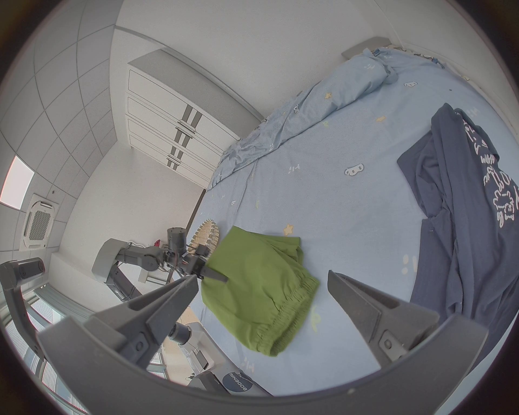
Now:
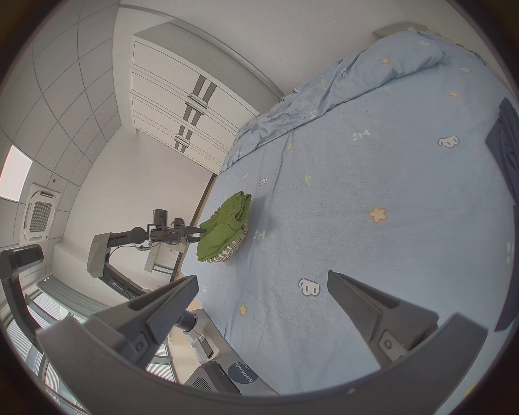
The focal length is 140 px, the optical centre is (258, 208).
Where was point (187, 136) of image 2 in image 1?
[178, 156]
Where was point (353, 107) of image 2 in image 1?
[297, 142]
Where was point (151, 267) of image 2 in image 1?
[145, 278]
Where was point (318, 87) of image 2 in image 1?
[277, 123]
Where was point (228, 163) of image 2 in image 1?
[212, 183]
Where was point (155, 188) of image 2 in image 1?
[149, 202]
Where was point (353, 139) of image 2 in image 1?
[288, 172]
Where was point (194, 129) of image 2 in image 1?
[184, 150]
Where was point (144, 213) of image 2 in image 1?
[138, 226]
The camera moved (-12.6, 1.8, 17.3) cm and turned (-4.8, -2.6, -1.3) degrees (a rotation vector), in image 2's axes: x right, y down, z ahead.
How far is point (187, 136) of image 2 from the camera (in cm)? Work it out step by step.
In image 1: (178, 156)
Lens distortion: too large to triangulate
Depth by eye ≈ 169.6 cm
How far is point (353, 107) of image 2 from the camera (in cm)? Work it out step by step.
In image 1: (297, 142)
Lens distortion: too large to triangulate
Depth by eye ≈ 35.8 cm
